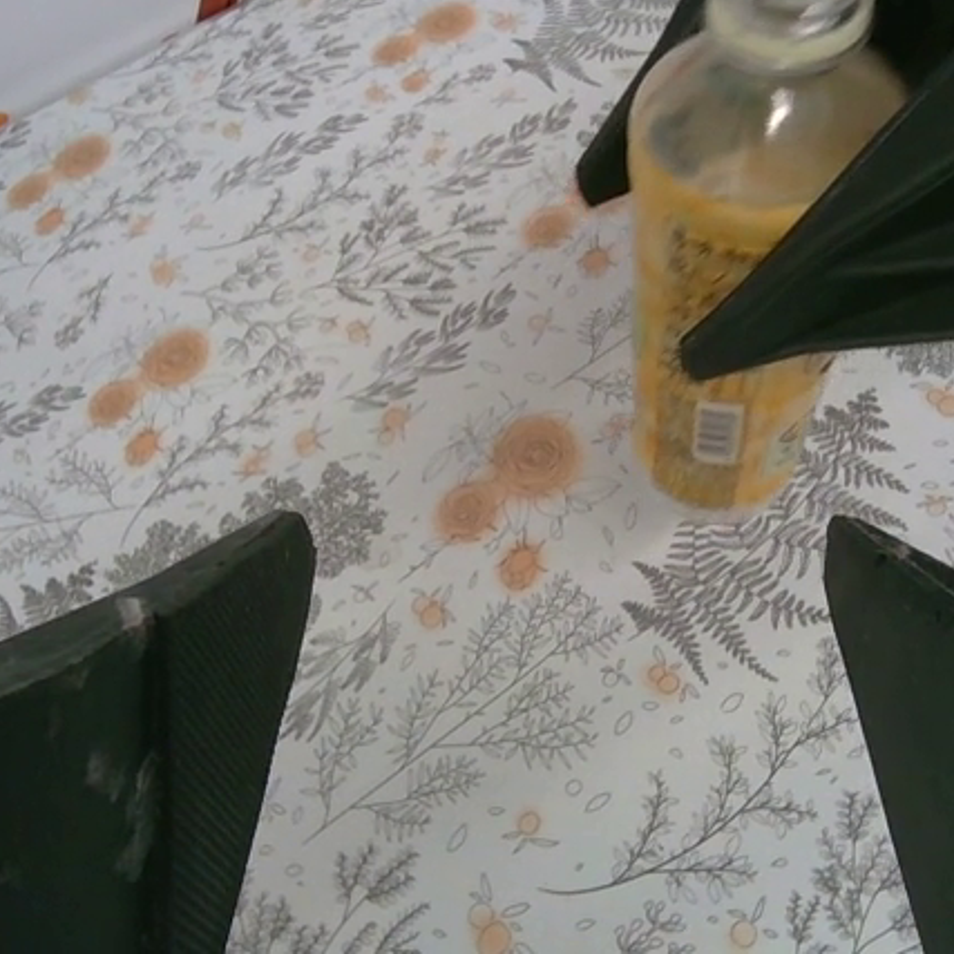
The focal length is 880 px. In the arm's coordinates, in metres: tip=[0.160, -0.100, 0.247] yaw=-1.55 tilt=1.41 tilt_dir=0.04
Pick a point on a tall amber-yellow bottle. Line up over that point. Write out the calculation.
Tall amber-yellow bottle: at (751, 117)
Where the gripper would land: (649, 765)
Error right in the image ≈ 0.040 m
Error up in the image ≈ 0.083 m
Image right, in the arm's axes = (cos(yaw), sin(yaw)) = (cos(-1.55), sin(-1.55)) = (0.021, -1.000)
Image up, in the arm's axes = (-sin(yaw), cos(yaw)) = (1.000, 0.021)
Move = error right * image right + error up * image up = 0.040 * (0.021, -1.000) + 0.083 * (1.000, 0.021) = (0.084, -0.038) m
Target = tip + move = (0.160, -0.100) + (0.084, -0.038) = (0.244, -0.138) m
Distance to move = sqrt(0.084^2 + (-0.038)^2) = 0.092 m
Lined up to begin with (within 0.02 m)? 0.092 >= 0.02, so no
